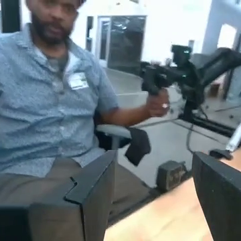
the seated person at pixel (x=40, y=100) depth from viewpoint ... 656 millimetres
pixel (x=128, y=25) behind pixel (x=3, y=48) (depth) ... 3280 millimetres
front-most of pixel (x=34, y=199), pixel (x=133, y=226) ... Pixel (x=133, y=226)
